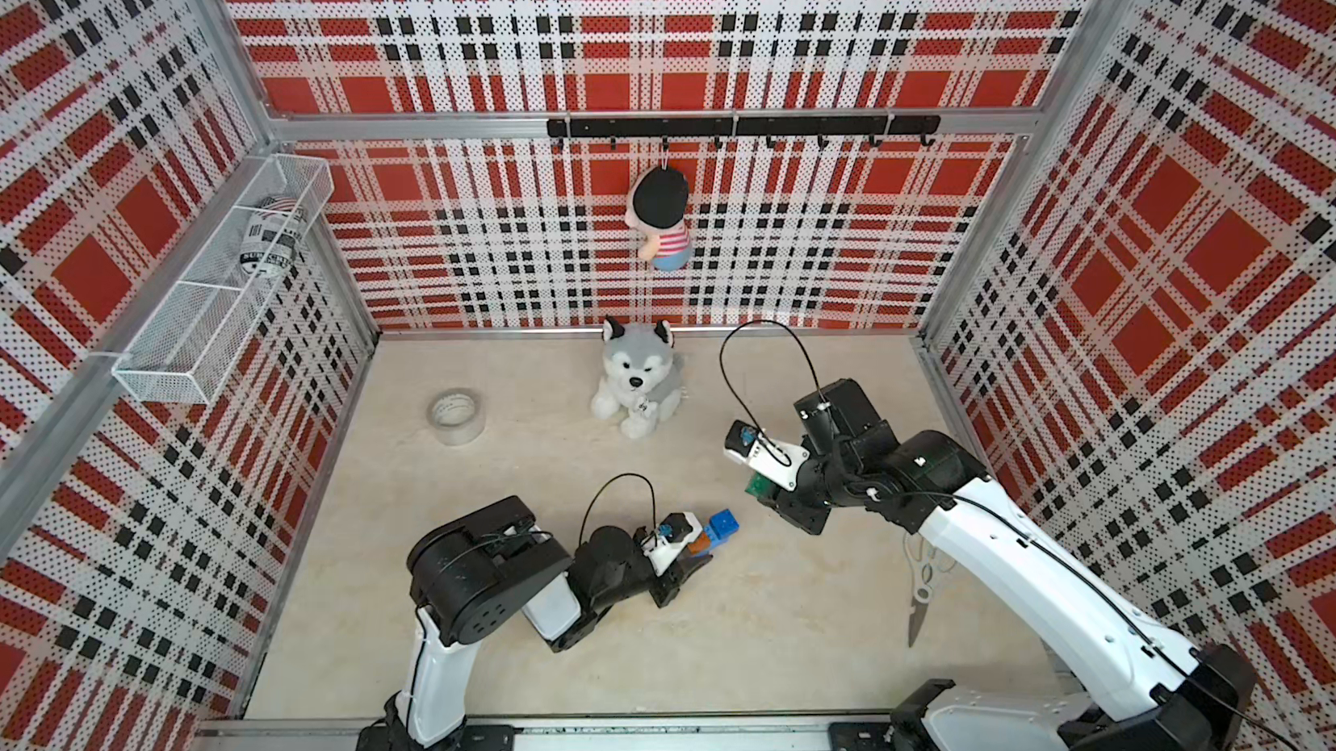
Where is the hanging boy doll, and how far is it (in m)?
(658, 201), 0.944 m
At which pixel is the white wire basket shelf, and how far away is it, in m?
(184, 350), 0.698 m
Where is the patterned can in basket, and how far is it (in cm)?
(275, 229), 79.1 cm
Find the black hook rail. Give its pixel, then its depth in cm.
(873, 127), 90.1 cm
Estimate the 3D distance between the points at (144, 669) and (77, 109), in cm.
62.4
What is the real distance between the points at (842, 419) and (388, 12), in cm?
79.5
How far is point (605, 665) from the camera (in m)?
0.835
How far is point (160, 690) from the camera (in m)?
0.716
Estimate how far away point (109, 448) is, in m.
0.650
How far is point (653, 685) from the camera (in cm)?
80.7
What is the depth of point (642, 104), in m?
0.913
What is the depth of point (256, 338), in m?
0.916
